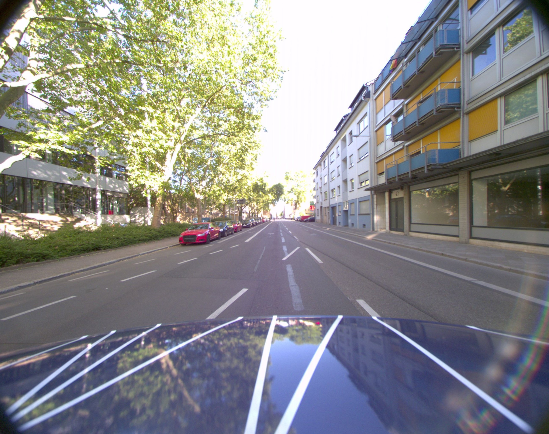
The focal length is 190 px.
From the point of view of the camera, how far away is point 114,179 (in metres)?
25.7

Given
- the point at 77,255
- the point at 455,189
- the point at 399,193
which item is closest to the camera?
the point at 77,255

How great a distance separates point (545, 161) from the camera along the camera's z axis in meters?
6.26

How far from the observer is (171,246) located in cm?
1253

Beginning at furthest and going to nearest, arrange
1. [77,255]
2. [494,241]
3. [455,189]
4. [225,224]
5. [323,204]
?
[323,204] → [225,224] → [455,189] → [77,255] → [494,241]

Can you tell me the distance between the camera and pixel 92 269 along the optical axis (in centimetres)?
709

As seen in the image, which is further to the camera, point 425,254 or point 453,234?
point 453,234

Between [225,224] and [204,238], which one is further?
[225,224]

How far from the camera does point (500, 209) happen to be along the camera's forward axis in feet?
41.5

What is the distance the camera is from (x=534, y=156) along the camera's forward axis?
21.2 feet

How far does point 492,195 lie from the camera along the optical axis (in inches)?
497

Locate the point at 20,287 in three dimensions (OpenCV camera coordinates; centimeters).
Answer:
(-685, 190, 525)

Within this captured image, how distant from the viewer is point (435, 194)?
12677 mm

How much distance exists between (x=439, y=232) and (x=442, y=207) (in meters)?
3.38

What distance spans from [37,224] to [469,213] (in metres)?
25.1

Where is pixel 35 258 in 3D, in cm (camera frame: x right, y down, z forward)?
(-857, 150, 697)

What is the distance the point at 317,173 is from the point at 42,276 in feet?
138

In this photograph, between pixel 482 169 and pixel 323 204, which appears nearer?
pixel 482 169

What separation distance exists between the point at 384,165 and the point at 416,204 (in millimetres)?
4539

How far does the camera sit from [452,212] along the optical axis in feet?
41.5

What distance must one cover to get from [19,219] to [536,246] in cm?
2648

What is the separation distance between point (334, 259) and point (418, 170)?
22.9 feet

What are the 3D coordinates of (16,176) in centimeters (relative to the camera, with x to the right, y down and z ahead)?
(-2121, -329, 1607)
